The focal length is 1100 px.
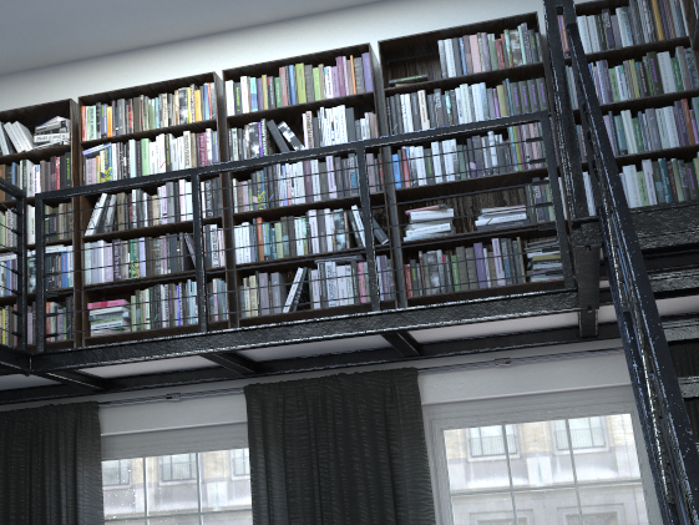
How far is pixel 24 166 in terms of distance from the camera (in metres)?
6.36

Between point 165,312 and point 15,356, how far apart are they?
984 mm

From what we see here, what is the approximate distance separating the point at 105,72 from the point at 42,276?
1.77m

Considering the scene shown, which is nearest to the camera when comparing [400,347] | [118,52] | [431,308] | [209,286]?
[431,308]

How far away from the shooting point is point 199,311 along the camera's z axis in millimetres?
5224

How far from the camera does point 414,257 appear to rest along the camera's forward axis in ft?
19.8

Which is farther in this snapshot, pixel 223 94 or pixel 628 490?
pixel 223 94

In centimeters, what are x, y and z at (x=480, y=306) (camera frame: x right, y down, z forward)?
(57, 19, 497)

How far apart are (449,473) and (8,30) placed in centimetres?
353

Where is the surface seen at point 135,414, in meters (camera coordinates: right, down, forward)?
(-1.20, 0.85, 6.17)

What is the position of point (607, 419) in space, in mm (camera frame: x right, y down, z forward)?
(1298, 792, 5800)

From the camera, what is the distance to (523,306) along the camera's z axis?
4931 millimetres

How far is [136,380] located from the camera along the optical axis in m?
6.15

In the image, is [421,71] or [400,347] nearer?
[400,347]

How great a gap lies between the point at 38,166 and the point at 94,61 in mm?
824

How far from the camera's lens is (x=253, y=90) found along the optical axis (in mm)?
6155

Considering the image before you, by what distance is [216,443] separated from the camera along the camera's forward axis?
6.16m

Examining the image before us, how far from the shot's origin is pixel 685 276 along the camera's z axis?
337 cm

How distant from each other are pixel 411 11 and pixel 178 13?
4.42 ft

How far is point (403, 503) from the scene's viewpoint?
224 inches

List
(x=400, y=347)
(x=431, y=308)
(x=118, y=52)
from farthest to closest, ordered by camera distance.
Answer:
(x=118, y=52) > (x=400, y=347) > (x=431, y=308)

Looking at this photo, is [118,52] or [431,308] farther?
[118,52]

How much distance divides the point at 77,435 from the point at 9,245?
1.17 meters
